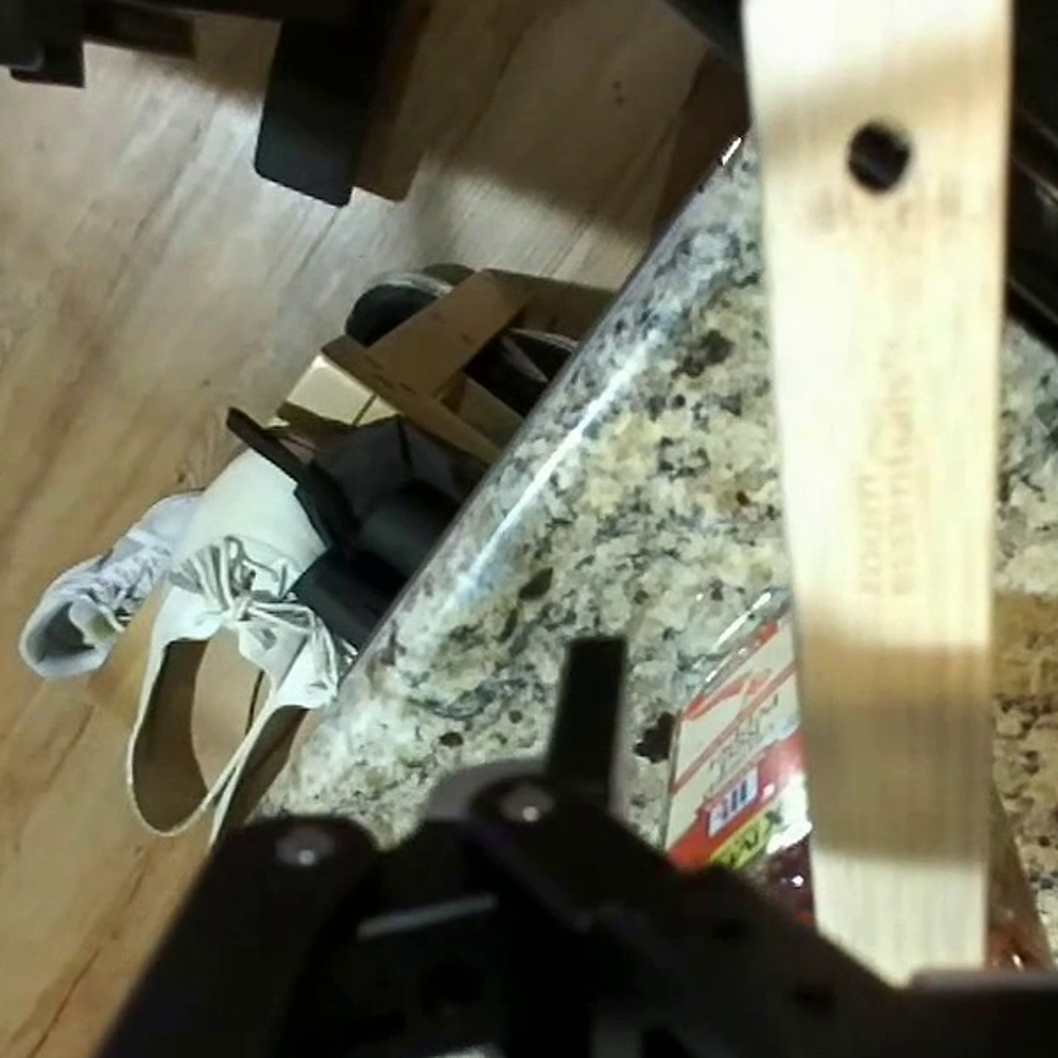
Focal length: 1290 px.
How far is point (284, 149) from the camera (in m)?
1.009
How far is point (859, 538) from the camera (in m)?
0.146
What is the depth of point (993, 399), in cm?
13.9
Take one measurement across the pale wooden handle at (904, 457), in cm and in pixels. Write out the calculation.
Actual size ≈ 2.3 cm
Endpoints: (782, 457), (995, 457)
Size in the image = 995 - 782 = 213 px
